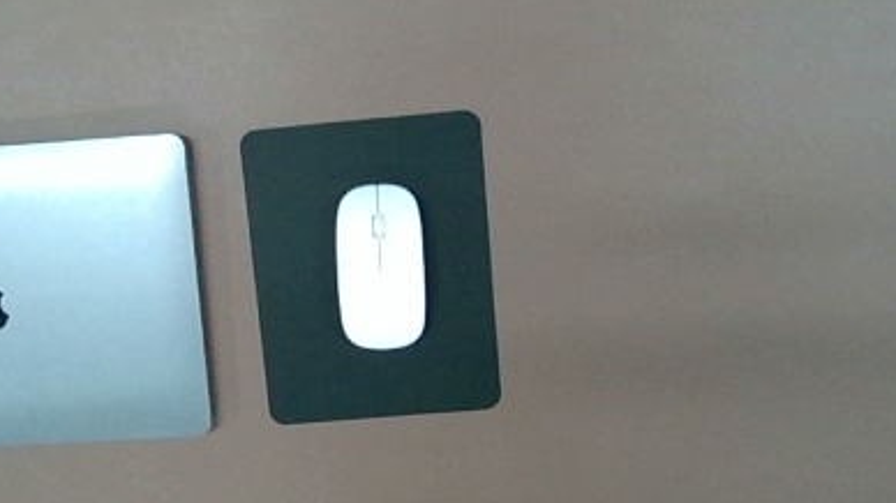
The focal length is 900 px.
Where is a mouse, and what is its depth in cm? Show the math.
Pixel: (377, 224)
Edges: (377, 183), (383, 349)
Size in the image = √((383 - 377)² + (349 - 183)²) = 166 px
Real size ≈ 11.5 cm
Depth = focal length × real size / size in the image = 900 × 11.5 / 166 = 62.3 cm
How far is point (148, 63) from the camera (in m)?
0.605
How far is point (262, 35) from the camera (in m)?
0.601
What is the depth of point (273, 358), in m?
0.631
